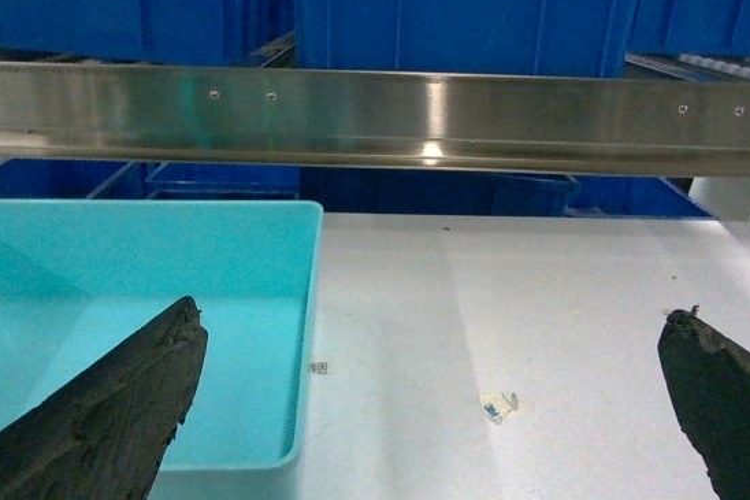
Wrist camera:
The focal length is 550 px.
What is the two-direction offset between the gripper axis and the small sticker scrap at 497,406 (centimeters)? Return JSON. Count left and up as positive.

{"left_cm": -7.4, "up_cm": -27.3}

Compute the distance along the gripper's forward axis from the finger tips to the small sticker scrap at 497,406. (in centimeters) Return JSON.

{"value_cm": 19.8}

